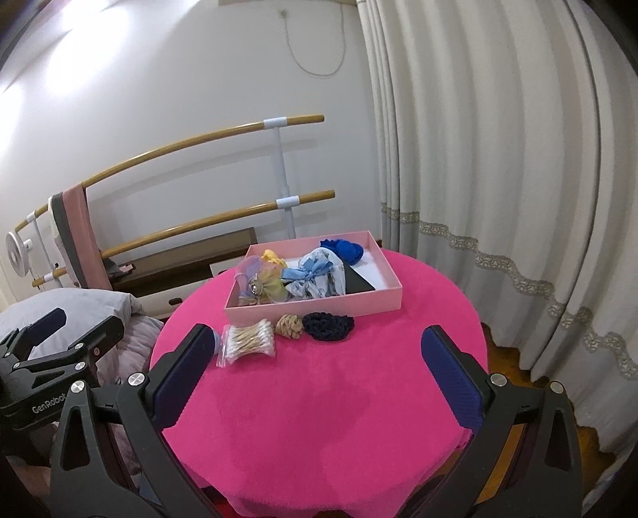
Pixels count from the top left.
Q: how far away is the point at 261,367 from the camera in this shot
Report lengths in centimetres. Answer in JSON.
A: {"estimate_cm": 31}
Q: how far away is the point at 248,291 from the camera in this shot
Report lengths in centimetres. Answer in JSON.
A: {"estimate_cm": 40}
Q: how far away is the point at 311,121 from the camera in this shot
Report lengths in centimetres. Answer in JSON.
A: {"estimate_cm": 124}
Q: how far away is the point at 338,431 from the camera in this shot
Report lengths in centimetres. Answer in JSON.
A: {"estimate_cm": 22}
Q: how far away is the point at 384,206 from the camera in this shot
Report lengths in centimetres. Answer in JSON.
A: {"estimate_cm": 168}
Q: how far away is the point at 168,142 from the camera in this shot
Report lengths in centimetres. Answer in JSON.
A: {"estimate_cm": 121}
